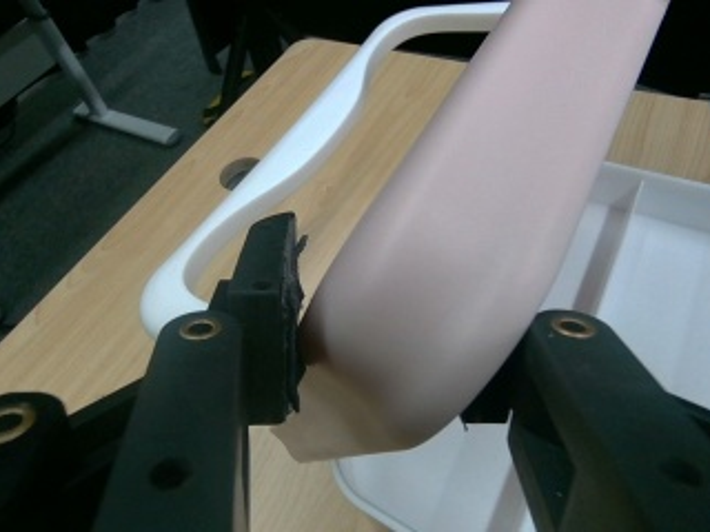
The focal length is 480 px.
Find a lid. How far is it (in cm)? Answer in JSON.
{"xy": [487, 200], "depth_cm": 8.0}
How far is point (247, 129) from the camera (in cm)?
54.9
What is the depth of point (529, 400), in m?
0.08
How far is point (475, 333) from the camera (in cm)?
7.5
